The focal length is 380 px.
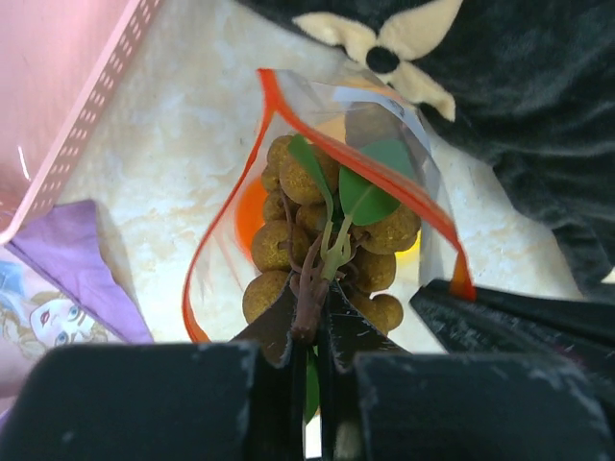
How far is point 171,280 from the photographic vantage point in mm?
348

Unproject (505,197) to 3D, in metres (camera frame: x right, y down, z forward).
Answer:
(0.227, -0.040, 0.438)

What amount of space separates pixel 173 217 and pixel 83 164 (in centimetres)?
8.4

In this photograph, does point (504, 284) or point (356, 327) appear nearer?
point (356, 327)

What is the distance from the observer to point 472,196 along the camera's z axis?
42.5 cm

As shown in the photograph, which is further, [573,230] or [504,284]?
[504,284]

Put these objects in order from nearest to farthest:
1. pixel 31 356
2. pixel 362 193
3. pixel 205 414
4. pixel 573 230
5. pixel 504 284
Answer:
pixel 205 414 → pixel 362 193 → pixel 31 356 → pixel 573 230 → pixel 504 284

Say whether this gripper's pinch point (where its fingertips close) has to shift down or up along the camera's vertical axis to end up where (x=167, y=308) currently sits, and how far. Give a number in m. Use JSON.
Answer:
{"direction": "down", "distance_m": 0.054}

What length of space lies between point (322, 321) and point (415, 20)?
0.838ft

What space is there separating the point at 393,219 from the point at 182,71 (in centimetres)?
26.6

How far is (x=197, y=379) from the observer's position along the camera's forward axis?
0.106 ft

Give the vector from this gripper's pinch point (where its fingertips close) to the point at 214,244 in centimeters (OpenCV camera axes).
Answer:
(-9.3, -0.7, 20.5)

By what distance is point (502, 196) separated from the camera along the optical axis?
437 mm

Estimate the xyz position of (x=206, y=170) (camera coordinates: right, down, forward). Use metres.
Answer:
(-0.097, -0.055, 0.341)

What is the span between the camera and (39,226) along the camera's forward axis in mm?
301

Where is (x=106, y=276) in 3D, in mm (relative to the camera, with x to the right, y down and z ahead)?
(-175, 38, 316)

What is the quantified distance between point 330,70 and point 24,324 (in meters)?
0.35

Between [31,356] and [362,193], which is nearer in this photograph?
[362,193]

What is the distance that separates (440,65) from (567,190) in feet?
0.56

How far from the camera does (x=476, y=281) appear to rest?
44.5cm

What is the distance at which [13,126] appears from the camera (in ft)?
0.96

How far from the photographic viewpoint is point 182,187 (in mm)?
338

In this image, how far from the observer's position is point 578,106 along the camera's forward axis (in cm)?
28.1

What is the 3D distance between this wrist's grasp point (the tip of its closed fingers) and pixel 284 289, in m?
0.03

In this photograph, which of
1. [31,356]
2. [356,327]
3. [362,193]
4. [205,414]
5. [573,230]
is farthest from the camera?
[573,230]

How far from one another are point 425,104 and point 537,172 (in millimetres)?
124

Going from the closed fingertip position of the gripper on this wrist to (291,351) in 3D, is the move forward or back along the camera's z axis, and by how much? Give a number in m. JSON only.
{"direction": "back", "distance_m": 0.075}
